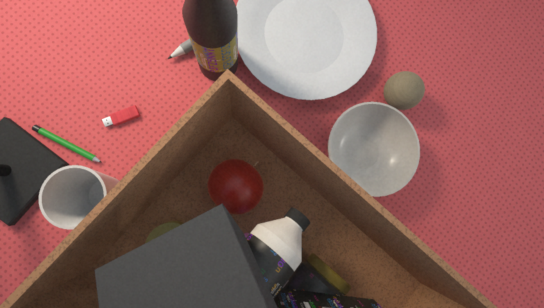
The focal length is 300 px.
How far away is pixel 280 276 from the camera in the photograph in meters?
0.321

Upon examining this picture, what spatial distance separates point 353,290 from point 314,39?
0.394 meters

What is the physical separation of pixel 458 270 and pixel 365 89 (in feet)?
1.054

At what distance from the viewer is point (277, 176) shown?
1.504 ft

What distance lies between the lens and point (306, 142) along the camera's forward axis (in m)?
0.297

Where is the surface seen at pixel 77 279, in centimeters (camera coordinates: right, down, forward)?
(-23.9, 15.4, 37.2)

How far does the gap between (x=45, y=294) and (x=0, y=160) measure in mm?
210

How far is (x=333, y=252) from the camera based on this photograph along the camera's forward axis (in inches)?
17.94

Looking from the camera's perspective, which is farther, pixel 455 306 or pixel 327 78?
pixel 327 78

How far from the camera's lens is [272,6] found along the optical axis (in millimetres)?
483

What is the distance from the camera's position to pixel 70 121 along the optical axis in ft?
1.434

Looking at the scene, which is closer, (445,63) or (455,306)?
(455,306)

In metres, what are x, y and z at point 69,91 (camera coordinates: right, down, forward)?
(-0.295, -0.091, 0.441)

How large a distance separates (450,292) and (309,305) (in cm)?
17.6

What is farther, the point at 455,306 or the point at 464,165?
the point at 464,165

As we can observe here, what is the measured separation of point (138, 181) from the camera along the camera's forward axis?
29.7 cm

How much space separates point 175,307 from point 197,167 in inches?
9.57

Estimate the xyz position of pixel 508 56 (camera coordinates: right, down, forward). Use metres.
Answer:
(0.411, -0.170, 0.526)

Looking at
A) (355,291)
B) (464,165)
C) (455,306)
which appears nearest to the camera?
(455,306)

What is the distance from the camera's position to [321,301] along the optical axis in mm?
349

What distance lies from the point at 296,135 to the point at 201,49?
165 mm

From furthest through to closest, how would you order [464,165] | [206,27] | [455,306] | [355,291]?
[464,165]
[355,291]
[455,306]
[206,27]

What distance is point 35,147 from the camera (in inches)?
16.32
